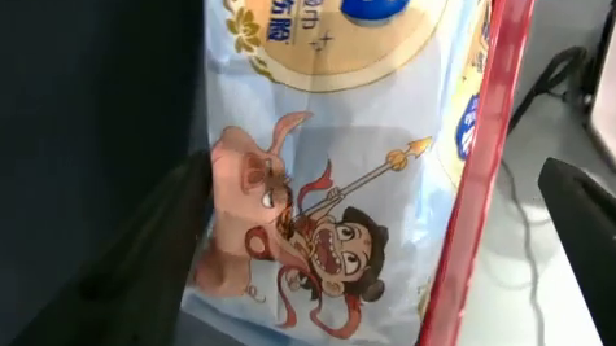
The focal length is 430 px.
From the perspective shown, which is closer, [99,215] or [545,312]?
[99,215]

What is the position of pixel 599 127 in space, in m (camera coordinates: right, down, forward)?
(0.603, -0.094, 0.821)

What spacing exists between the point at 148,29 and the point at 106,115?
0.058 m

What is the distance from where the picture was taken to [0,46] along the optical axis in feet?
0.929

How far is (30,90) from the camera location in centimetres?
28.2

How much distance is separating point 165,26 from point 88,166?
0.325 feet

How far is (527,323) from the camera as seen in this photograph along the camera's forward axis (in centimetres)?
95.3

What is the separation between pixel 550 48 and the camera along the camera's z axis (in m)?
0.939

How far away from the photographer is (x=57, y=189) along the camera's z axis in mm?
285

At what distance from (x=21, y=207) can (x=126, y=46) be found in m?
0.132

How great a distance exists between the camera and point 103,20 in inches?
10.35

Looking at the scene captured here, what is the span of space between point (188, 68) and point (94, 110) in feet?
0.227

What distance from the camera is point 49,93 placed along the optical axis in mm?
279

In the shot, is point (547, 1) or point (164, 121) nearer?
point (164, 121)

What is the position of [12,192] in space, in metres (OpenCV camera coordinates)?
(-0.192, 0.013, 0.295)

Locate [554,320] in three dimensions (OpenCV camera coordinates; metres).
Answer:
(0.587, 0.352, 0.941)

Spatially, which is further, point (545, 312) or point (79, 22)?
point (545, 312)

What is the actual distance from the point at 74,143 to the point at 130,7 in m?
0.090

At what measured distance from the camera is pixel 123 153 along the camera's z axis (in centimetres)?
26.7

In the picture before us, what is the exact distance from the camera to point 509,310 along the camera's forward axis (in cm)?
95.6

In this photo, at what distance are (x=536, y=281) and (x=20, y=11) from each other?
1030 millimetres
